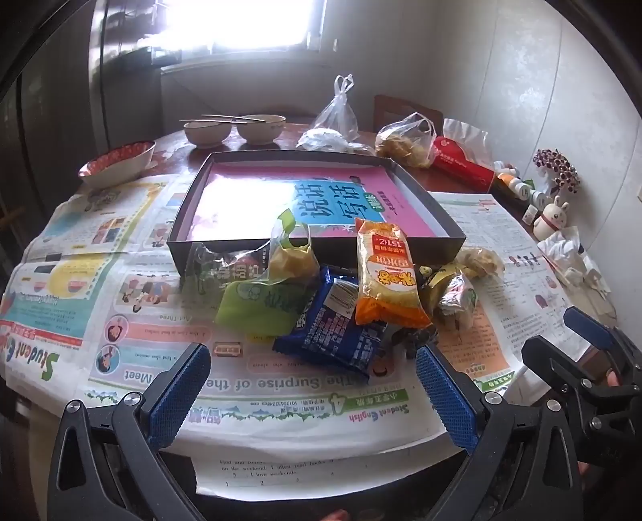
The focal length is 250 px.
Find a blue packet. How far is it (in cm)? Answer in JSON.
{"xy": [326, 335], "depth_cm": 15.4}
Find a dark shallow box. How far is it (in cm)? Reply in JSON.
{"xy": [437, 250], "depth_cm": 24.1}
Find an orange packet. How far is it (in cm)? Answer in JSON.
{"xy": [389, 297], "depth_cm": 13.9}
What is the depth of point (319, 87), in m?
1.068
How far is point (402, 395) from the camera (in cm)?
15.3
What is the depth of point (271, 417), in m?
0.134
